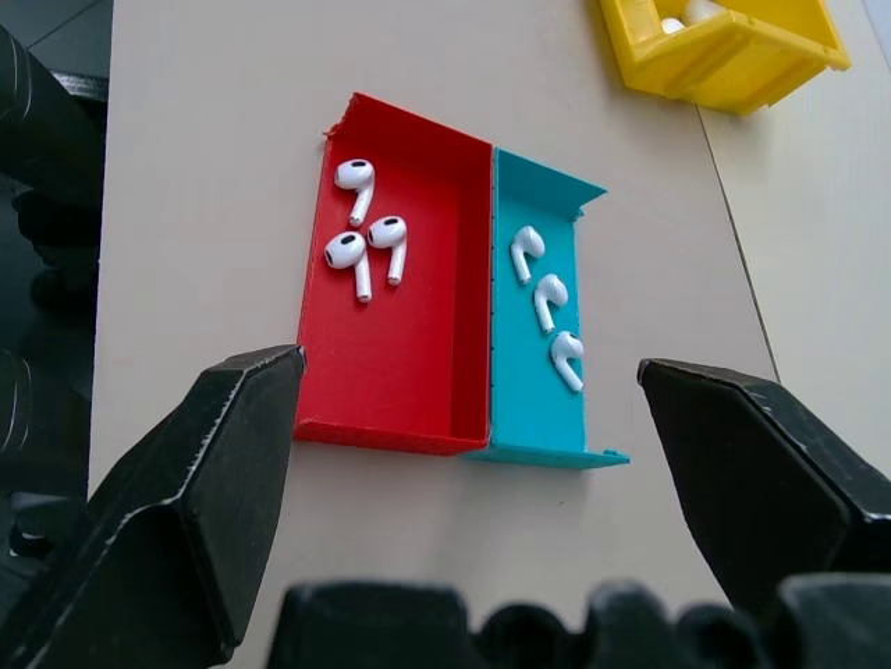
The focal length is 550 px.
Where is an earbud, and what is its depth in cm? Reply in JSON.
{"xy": [354, 174], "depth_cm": 24.7}
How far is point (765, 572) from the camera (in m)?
0.070
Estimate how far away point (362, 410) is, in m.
0.225
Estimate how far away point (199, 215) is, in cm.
22.6
